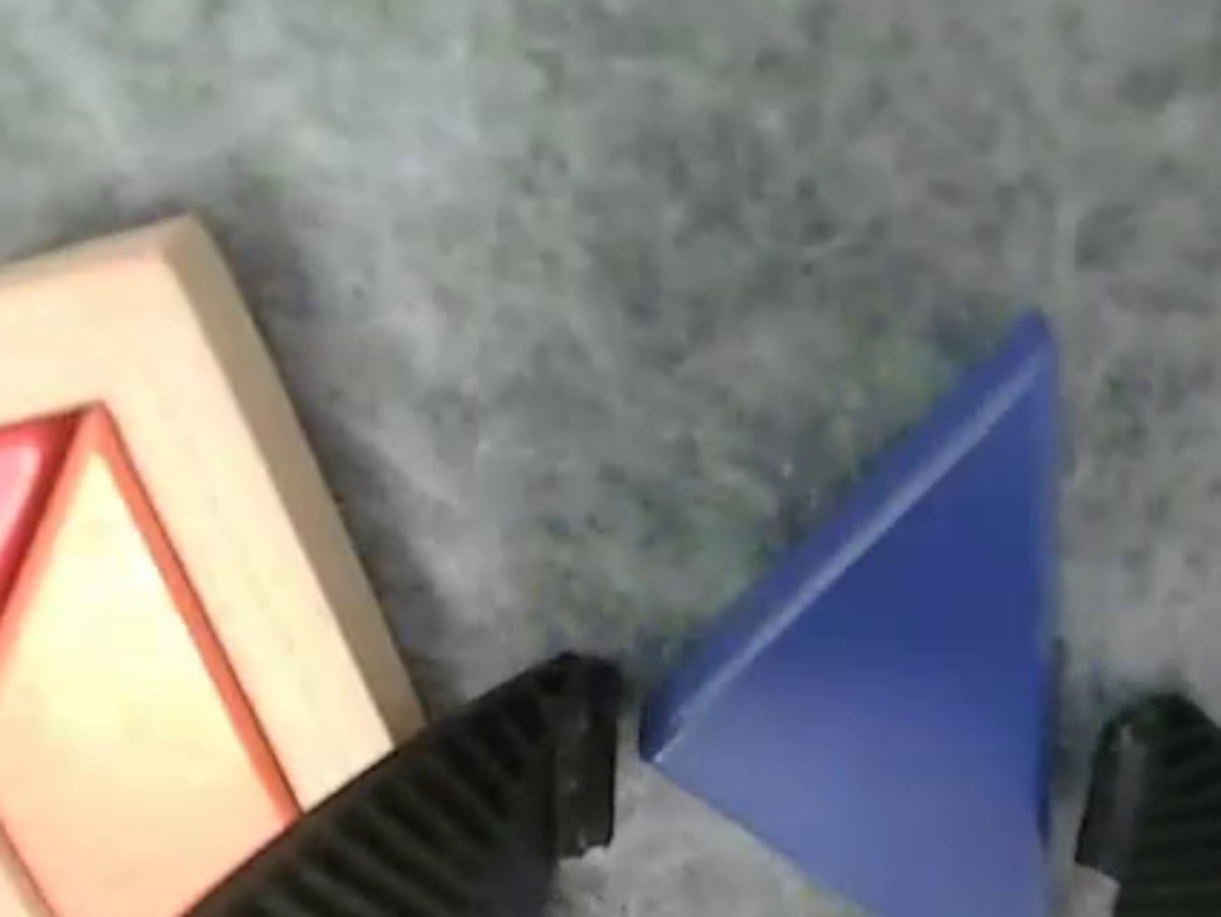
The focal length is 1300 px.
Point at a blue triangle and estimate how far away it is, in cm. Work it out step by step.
Pixel: (855, 712)
Edges: (688, 659), (1051, 668)
Apparent span = √((1051 - 688)² + (668 - 659)²) = 363 px
Real span ≈ 3.4 cm
Distance from the camera = focal length × real span / apparent span = 1300 × 3.4 / 363 = 12.2 cm
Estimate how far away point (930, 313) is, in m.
0.114
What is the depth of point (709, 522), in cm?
12.5
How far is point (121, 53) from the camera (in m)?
0.113
